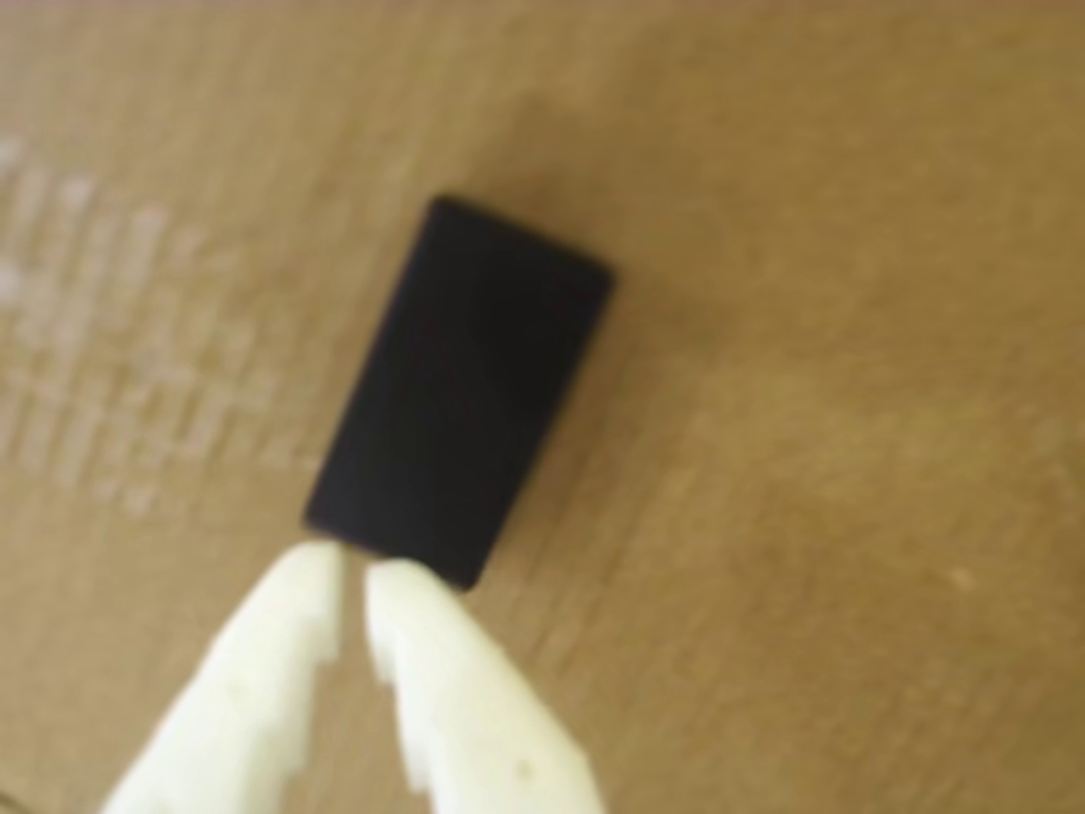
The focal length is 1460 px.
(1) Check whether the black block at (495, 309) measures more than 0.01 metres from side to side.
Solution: yes
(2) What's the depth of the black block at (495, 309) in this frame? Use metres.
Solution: 0.156 metres
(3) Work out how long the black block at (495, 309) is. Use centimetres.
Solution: 3.9 centimetres
